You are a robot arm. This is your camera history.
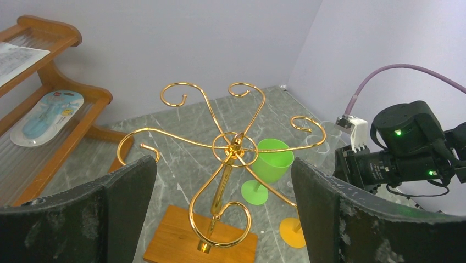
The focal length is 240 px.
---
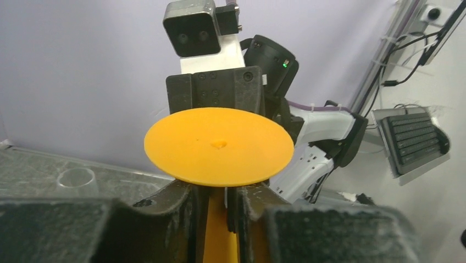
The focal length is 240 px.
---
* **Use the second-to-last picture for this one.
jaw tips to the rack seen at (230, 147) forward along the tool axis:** 9cm
